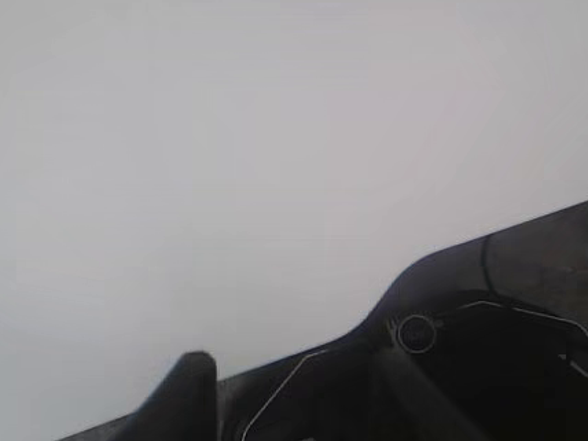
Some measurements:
nearest to cam (the spot at pixel column 209, row 301|the spot at pixel column 585, row 289): the spot at pixel column 209, row 301
the spot at pixel column 585, row 289 to the spot at pixel column 59, row 118 straight line: 102.1 cm
the spot at pixel column 59, row 118 distance from lens: 32.4 cm
